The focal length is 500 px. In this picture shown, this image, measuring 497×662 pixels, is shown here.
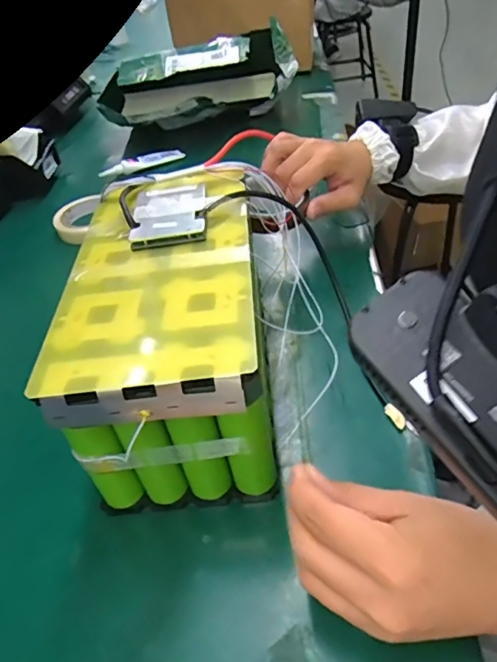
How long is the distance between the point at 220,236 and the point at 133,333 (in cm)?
11.7

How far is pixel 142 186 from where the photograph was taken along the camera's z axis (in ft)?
1.50

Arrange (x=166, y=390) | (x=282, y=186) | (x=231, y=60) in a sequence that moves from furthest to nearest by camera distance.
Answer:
(x=231, y=60) → (x=282, y=186) → (x=166, y=390)

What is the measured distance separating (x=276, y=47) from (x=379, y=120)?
12.82 inches

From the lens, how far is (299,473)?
29.5 centimetres

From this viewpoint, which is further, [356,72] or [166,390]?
[356,72]

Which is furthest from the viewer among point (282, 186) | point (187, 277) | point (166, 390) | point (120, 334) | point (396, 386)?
point (282, 186)

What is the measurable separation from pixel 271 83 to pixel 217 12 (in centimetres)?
27.7

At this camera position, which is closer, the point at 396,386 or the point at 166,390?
the point at 396,386

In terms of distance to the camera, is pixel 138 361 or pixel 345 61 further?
pixel 345 61

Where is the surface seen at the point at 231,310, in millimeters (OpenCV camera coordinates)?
(-11, -13, 330)

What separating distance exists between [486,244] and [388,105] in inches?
19.31

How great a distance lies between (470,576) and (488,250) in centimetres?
16.2

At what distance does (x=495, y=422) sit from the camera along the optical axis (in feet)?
0.62

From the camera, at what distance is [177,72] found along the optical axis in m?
0.82

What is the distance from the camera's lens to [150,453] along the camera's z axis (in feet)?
1.13

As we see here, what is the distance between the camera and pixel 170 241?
1.290ft

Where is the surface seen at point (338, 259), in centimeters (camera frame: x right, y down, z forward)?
(10.5, -8.3, 58.9)

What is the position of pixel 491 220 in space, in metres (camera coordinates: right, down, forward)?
(0.089, -0.041, 0.185)

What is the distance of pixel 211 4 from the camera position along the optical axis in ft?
3.25

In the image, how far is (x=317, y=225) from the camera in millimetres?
630

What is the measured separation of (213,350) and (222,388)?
0.02m

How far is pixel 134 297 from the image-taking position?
35.1 centimetres
